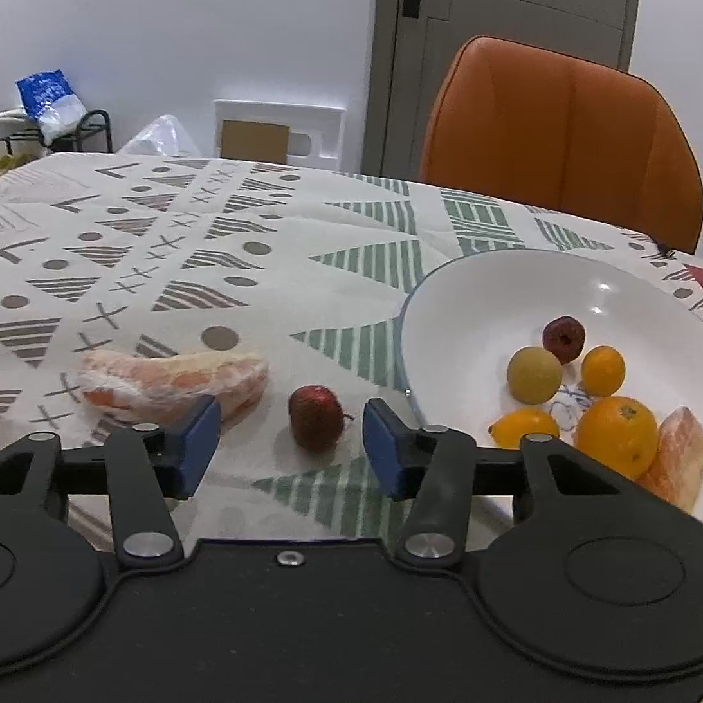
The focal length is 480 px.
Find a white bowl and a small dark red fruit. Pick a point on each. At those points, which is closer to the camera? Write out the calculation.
White bowl: at (483, 292), depth ~ 23.9 cm
Small dark red fruit: at (316, 417), depth ~ 18.1 cm
Compare the depths: 18.1 < 23.9
Closer to the camera: small dark red fruit
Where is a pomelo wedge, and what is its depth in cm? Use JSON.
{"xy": [679, 456], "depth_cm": 14.5}
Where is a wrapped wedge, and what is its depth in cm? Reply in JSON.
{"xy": [174, 385], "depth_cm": 19.0}
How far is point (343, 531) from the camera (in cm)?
15.5
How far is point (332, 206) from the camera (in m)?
0.37
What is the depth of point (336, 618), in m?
0.04
